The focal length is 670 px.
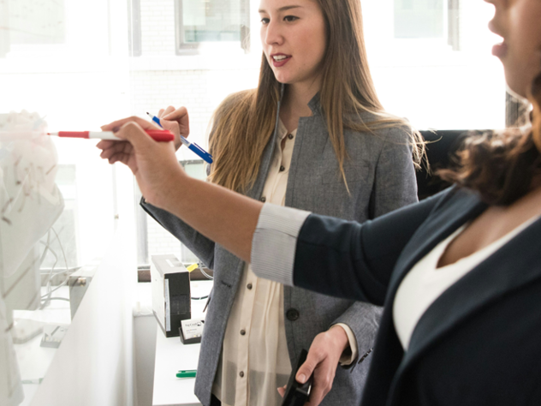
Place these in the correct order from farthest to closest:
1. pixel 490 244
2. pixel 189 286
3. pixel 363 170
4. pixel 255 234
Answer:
pixel 189 286
pixel 363 170
pixel 255 234
pixel 490 244

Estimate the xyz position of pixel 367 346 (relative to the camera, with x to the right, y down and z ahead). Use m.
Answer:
(0.21, 0.31, 1.45)

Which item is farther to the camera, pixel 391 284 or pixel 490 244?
pixel 391 284

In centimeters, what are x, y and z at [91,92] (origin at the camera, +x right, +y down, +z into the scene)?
(-37, -23, 138)

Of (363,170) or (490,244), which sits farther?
(363,170)

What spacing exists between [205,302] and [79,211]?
1.34 meters

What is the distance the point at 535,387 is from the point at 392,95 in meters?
2.48

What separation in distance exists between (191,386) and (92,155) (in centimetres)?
81

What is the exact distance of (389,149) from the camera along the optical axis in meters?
1.49

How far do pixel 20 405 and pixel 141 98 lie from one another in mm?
2121

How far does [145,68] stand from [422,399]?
232 cm

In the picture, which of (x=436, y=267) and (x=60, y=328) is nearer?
(x=436, y=267)

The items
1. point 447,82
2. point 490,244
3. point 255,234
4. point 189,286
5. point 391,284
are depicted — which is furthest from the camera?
point 447,82

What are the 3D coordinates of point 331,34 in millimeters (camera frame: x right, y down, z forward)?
(144, -395, 1540)

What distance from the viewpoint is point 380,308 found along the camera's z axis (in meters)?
1.58

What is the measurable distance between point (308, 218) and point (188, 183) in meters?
0.19

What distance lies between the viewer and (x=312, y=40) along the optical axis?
1.53 metres

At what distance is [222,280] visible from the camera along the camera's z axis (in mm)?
1528

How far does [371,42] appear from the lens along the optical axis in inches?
114

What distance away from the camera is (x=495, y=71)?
9.95 ft

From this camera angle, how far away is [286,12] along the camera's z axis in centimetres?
153

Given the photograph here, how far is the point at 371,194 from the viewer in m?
1.50

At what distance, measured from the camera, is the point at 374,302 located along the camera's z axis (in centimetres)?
103
